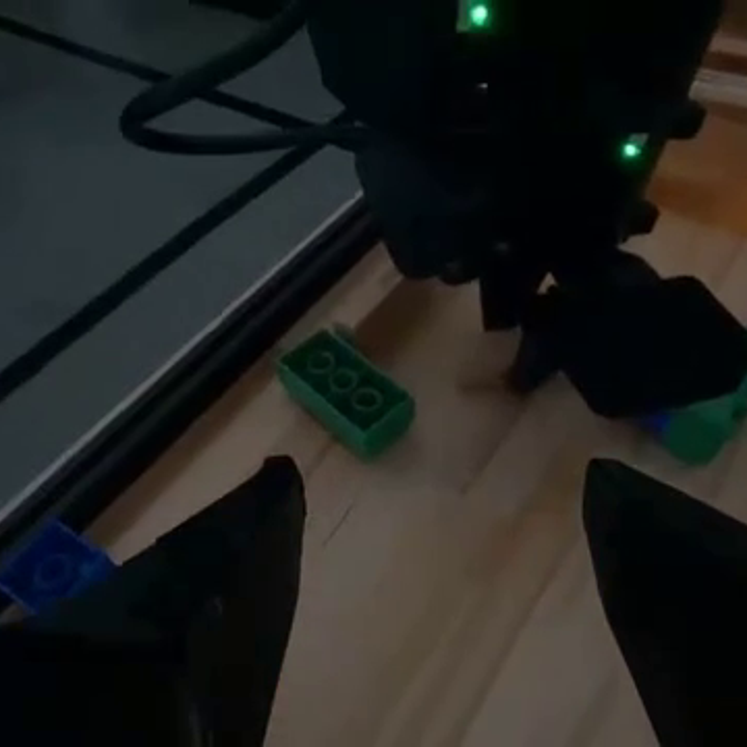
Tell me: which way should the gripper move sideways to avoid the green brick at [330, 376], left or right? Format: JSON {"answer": "right"}
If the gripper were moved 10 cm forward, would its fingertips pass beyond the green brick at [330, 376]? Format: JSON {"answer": false}
